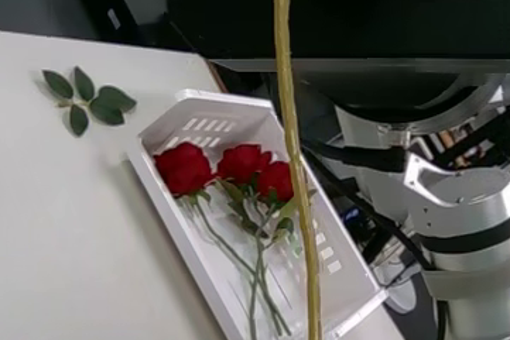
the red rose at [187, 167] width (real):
6cm.
